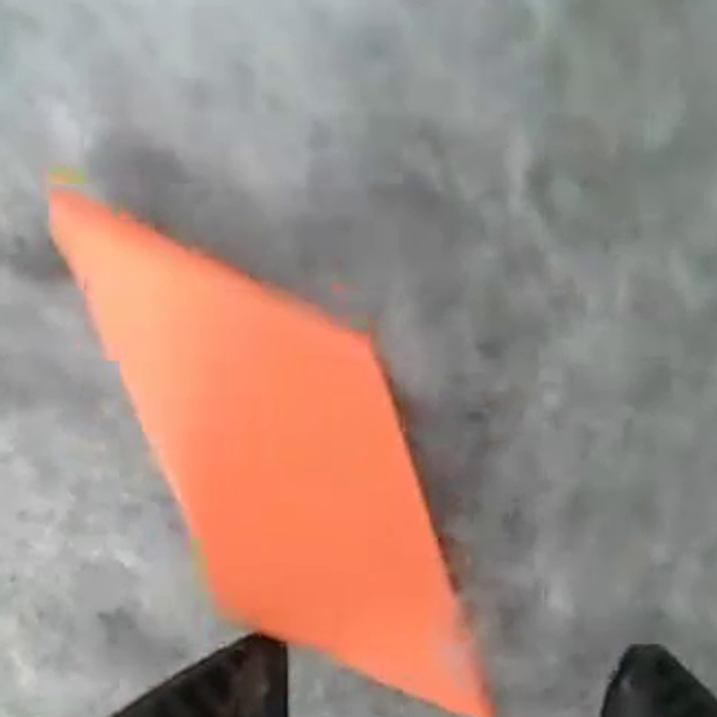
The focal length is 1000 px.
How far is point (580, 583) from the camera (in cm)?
12.5
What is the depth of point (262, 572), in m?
0.123
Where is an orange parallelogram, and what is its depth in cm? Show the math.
Position in the image: (268, 470)
Edge pixels: (171, 493), (391, 394)
Apparent span = sqrt((391 - 171)**2 + (493 - 394)**2) = 241 px
True span ~ 2.9 cm
Depth = focal length * true span / apparent span = 1000 * 2.9 / 241 = 12.0 cm
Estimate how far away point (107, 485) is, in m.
0.122
